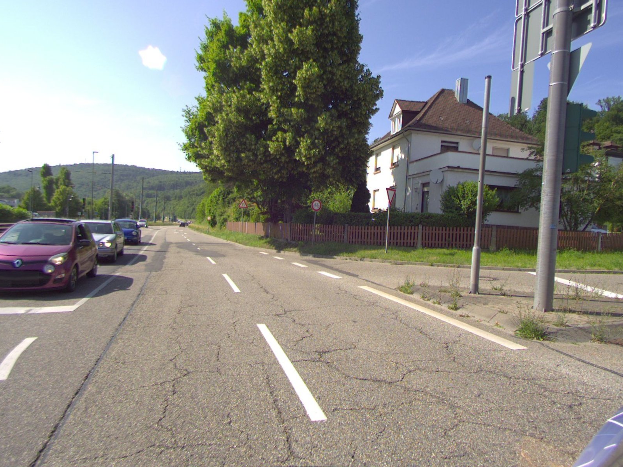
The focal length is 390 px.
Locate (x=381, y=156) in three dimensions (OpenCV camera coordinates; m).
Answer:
(5.80, -6.11, 31.92)

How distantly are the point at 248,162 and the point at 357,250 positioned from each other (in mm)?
6559

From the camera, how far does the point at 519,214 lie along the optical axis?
74.5ft

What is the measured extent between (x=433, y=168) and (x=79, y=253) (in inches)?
778

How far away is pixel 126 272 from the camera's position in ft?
37.6

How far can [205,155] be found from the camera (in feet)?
73.0

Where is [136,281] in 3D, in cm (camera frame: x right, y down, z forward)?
(-440, 116, 969)

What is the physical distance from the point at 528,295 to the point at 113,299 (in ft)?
26.8

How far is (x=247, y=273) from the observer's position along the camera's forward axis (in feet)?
38.1

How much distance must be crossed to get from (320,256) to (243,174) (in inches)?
257

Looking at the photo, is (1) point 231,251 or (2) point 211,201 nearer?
(1) point 231,251

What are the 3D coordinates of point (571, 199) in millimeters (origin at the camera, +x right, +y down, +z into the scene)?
(12996, -1626, 19340)

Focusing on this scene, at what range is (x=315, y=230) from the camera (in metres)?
20.5

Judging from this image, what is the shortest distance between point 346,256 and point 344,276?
6093mm

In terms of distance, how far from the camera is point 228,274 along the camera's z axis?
447 inches

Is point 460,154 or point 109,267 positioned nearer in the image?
point 109,267

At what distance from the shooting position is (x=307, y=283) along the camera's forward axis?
976 cm

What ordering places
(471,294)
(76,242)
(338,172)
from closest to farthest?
1. (471,294)
2. (76,242)
3. (338,172)

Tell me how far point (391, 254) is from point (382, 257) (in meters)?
0.42

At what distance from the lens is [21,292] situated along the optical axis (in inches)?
306

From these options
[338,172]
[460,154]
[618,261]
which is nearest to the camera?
[618,261]

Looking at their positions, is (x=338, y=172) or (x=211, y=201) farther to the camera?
(x=211, y=201)

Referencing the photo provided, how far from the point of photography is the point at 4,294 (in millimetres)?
7466
